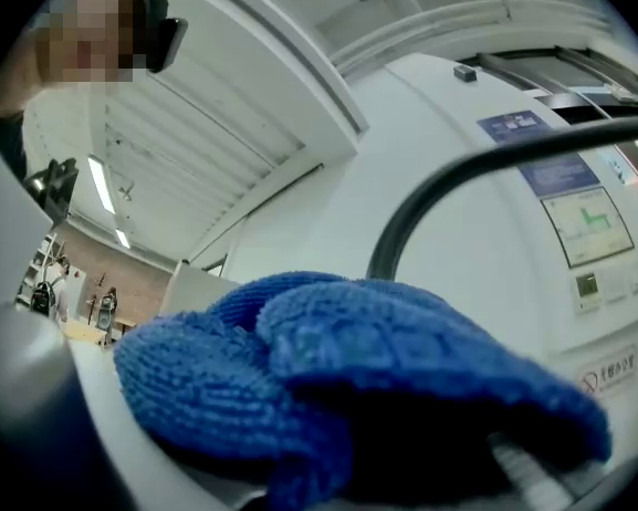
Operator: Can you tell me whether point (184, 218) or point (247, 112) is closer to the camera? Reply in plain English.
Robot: Point (247, 112), it seems.
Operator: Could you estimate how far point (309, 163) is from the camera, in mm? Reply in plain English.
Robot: It's 1058 millimeters away.
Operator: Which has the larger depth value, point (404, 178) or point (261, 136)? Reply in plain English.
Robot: The more distant is point (261, 136).
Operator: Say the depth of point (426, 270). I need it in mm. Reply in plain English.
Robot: Its depth is about 430 millimeters.
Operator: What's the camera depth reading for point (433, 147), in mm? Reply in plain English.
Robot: 548 millimeters from the camera.
